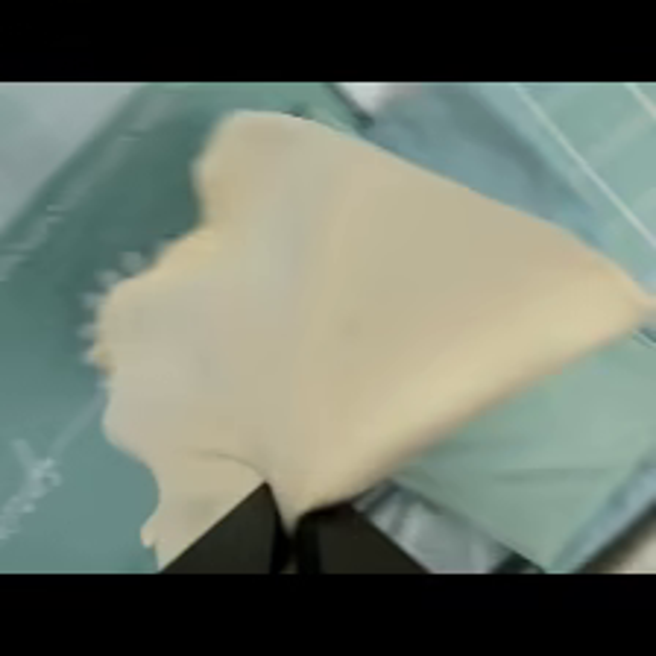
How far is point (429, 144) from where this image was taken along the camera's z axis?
341 mm

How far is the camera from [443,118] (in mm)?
341

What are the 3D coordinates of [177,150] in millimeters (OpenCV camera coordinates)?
(-53, -106, 334)

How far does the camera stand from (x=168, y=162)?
335 millimetres

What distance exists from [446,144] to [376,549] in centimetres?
25.7

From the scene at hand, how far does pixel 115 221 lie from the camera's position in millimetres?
340

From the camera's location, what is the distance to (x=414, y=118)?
0.340 meters

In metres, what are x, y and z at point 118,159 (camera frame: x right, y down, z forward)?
(-0.083, -0.102, 0.335)

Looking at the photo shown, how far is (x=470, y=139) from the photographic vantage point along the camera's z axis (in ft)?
1.123

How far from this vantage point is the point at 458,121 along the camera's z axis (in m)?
0.341

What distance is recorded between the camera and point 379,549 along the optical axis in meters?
0.143

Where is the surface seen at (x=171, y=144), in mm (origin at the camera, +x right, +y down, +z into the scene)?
(-56, -109, 333)

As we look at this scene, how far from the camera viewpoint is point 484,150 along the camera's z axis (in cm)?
34.4
